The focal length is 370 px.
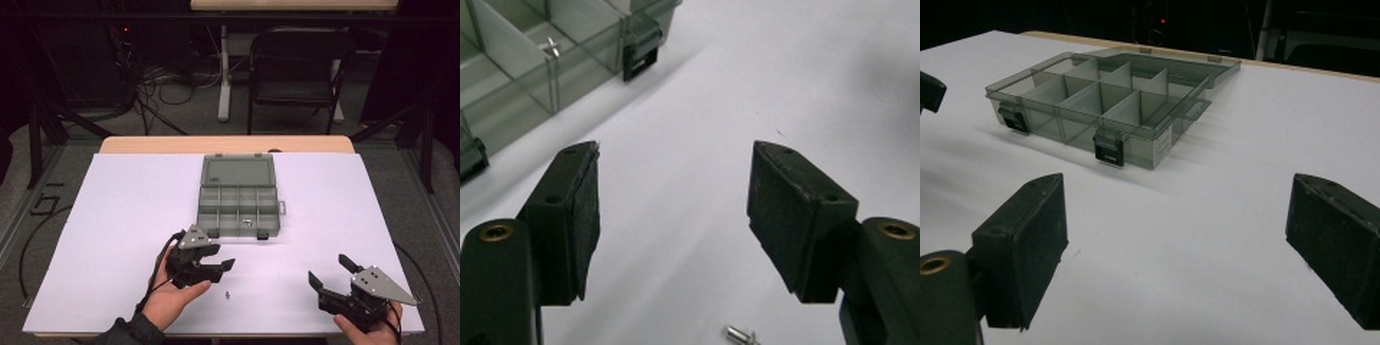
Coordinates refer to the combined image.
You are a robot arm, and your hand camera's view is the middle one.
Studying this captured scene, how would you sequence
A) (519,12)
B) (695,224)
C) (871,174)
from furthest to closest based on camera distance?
(871,174) → (519,12) → (695,224)

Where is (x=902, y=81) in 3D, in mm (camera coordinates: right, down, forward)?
(155, -67, 285)

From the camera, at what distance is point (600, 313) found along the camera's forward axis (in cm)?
14.8

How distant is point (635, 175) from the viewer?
0.19 metres

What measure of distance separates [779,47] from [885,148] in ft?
0.33

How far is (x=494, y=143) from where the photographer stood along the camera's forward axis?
0.16m

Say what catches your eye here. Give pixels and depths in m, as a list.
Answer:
- silvery rivet [742, 339]: 0.155 m

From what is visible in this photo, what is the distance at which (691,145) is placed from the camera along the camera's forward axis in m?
0.21

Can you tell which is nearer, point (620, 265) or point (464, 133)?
point (464, 133)

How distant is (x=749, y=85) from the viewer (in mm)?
243

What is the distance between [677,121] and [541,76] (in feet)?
0.27

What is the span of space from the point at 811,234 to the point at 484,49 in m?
0.20

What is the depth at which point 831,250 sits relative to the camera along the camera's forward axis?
8.1 centimetres

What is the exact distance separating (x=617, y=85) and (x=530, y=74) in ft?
0.23

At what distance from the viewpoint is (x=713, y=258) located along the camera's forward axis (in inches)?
6.83

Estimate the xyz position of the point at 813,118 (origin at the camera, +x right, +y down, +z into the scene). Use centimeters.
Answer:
(7.7, -3.4, 24.0)

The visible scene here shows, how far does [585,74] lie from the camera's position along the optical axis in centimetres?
18.8

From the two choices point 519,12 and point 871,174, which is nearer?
point 519,12
